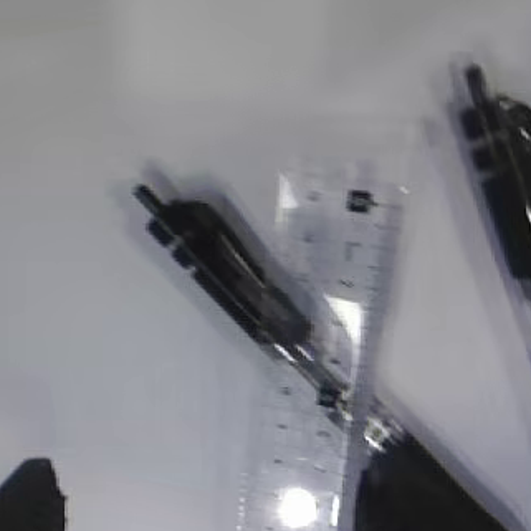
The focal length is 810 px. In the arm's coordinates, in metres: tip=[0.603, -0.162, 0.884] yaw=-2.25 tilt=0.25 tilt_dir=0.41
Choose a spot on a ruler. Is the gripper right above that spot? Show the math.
Ruler: pixel (334, 240)
Spot straight below the gripper: (274, 307)
Error right in the image ≈ 0.014 m
Error up in the image ≈ 0.019 m
Image right, in the arm's axes = (cos(yaw), sin(yaw)) = (cos(-2.25), sin(-2.25)) = (-0.628, -0.778)
Image up, in the arm's axes = (-sin(yaw), cos(yaw)) = (0.778, -0.628)
Move = error right × image right + error up × image up = 0.014 × (-0.628, -0.778) + 0.019 × (0.778, -0.628) = (0.006, -0.023) m
Target = tip + move = (0.603, -0.162) + (0.006, -0.023) = (0.609, -0.185) m
Length of the move = √(0.006² + (-0.023)²) = 0.024 m
Lined up (within 0.02 m)? 0.024 ≥ 0.02, so no
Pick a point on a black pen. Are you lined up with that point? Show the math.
Black pen: pixel (500, 126)
Spot straight below the gripper: (274, 307)
Error right in the image ≈ 0.049 m
Error up in the image ≈ 0.045 m
Image right, in the arm's axes = (cos(yaw), sin(yaw)) = (cos(-2.25), sin(-2.25)) = (-0.628, -0.778)
Image up, in the arm's axes = (-sin(yaw), cos(yaw)) = (0.778, -0.628)
Move = error right × image right + error up × image up = 0.049 × (-0.628, -0.778) + 0.045 × (0.778, -0.628) = (0.004, -0.066) m
Target = tip + move = (0.603, -0.162) + (0.004, -0.066) = (0.607, -0.228) m
Length of the move = √(0.004² + (-0.066)²) = 0.066 m
Lined up (within 0.02 m)? 0.066 ≥ 0.02, so no
